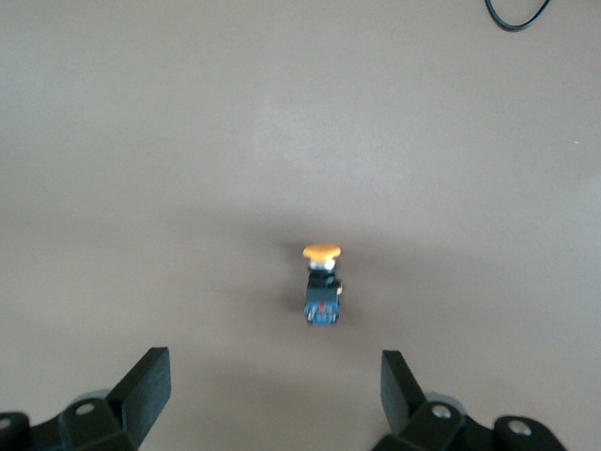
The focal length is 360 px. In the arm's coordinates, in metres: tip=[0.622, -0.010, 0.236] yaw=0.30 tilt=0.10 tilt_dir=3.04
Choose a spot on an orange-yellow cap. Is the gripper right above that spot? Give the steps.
Orange-yellow cap: pixel (317, 253)
Spot straight below the gripper: (309, 268)
Offset right in the image ≈ 0.009 m
Offset up in the image ≈ 0.017 m
Image right, in the arm's axes = (cos(yaw), sin(yaw)) = (cos(0.30), sin(0.30)) = (0.955, 0.296)
Image up, in the arm's axes = (-sin(yaw), cos(yaw)) = (-0.296, 0.955)
Move = offset right × image right + offset up × image up = 0.009 × (0.955, 0.296) + 0.017 × (-0.296, 0.955) = (0.004, 0.019) m
Target = tip + move = (0.622, -0.010) + (0.004, 0.019) = (0.626, 0.009) m
Distance to move = √(0.004² + 0.019²) = 0.019 m
Lined up (within 0.02 m)? 0.019 < 0.02, so yes
